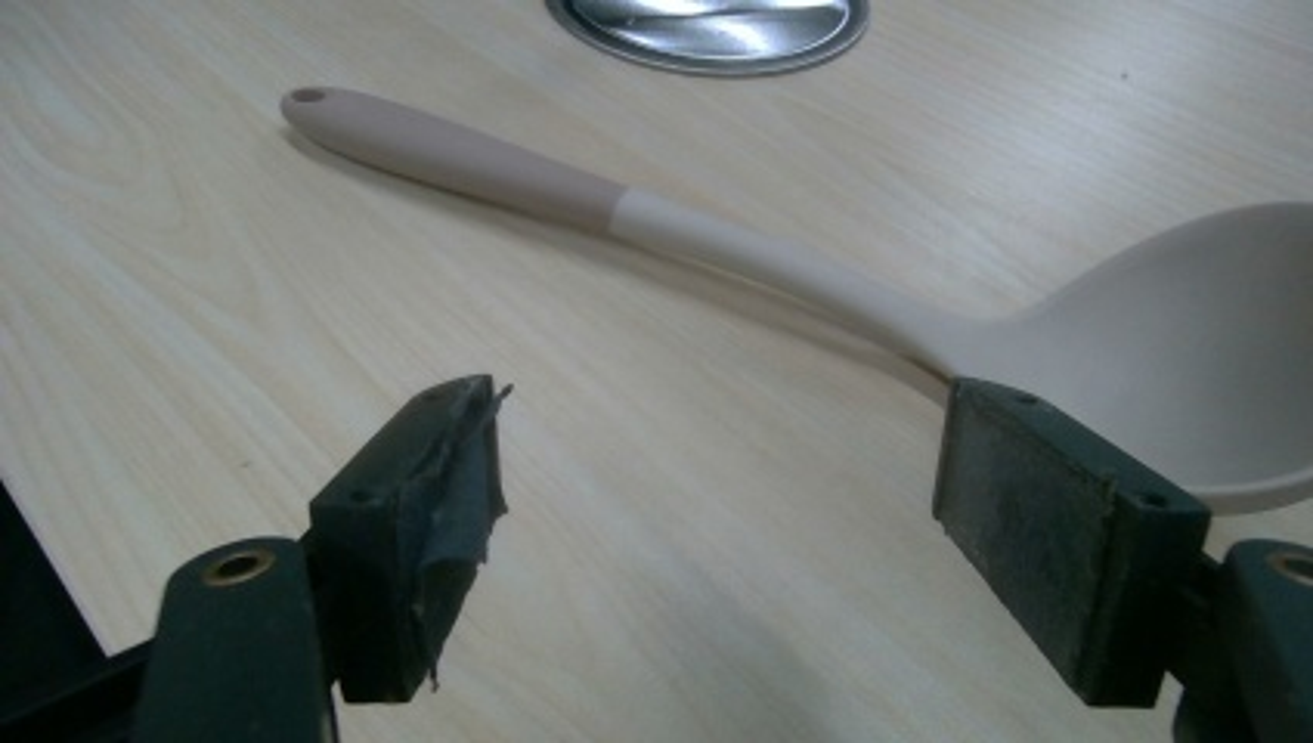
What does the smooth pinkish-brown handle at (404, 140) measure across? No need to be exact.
Approximately 2cm.
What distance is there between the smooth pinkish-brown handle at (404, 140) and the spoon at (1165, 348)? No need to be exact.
Approximately 23cm.
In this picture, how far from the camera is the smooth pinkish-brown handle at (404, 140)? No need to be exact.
Approximately 22cm.
